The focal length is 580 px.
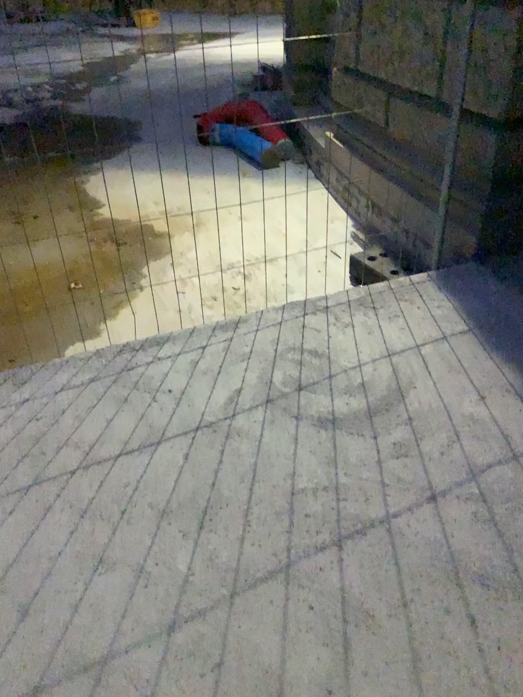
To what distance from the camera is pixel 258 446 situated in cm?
190

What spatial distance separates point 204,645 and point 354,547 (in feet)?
1.52

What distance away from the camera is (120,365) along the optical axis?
234cm

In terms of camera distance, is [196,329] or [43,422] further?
[196,329]

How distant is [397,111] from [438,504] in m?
2.52

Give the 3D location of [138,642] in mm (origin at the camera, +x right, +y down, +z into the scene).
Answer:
(-289, 718, 1377)

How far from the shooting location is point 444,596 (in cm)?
143

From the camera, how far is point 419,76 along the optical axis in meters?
3.10

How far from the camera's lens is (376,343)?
2.34 meters

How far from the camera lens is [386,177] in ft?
11.9

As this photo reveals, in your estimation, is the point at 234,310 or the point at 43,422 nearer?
the point at 43,422

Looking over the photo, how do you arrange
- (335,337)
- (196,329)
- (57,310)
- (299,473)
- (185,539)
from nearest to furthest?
1. (185,539)
2. (299,473)
3. (335,337)
4. (196,329)
5. (57,310)

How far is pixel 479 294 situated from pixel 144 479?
5.60 ft

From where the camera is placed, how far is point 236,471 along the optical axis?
1812 millimetres

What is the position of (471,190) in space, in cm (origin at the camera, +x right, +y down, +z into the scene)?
(105, -75, 288)

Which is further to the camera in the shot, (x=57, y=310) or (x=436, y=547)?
(x=57, y=310)

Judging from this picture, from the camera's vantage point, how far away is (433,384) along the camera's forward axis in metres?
2.11

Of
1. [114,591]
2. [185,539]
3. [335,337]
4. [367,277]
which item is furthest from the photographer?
[367,277]

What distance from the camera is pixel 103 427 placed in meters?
2.02

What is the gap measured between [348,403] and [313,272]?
1.60m

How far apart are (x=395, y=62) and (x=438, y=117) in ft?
2.17

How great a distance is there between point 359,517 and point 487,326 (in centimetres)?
114

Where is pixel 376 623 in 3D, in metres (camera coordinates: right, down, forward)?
(0.28, 0.68, 1.39)
